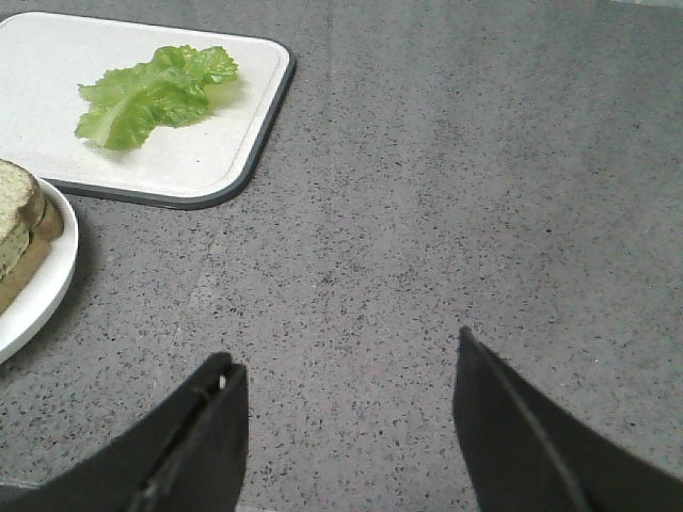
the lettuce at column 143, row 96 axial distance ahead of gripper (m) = 0.353
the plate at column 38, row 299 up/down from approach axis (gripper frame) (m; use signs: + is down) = 0.073
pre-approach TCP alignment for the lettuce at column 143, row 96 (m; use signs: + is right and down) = [-0.166, -0.031]
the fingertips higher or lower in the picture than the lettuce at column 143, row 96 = lower
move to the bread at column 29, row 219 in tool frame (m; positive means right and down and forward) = [-0.193, 0.029, 0.208]
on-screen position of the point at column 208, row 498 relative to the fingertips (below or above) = below
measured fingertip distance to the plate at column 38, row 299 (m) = 0.275
